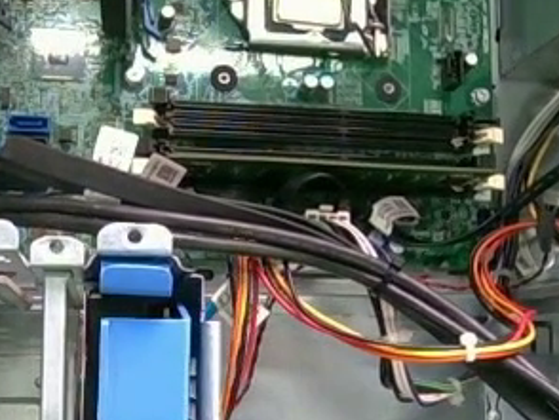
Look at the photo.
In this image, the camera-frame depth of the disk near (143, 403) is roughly 16.5 centimetres.
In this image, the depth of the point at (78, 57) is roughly 32.1 centimetres.
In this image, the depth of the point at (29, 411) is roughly 30.0 centimetres.
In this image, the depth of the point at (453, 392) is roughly 30.8 centimetres.
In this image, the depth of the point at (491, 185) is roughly 33.4 centimetres.
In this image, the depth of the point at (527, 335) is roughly 26.0 centimetres.
